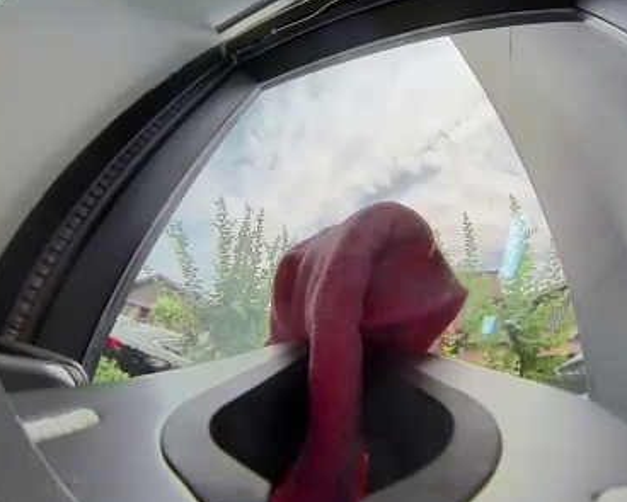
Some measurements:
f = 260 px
1. whats closer to the camera the spot at (314, 14) or the spot at (181, 312)
Format: JSON
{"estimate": "spot at (314, 14)"}
2. whats closer to the camera the spot at (138, 101) or the spot at (581, 235)
Format: JSON
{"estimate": "spot at (138, 101)"}
3. whats closer to the camera the spot at (188, 82) or the spot at (520, 327)
Format: JSON
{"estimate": "spot at (188, 82)"}
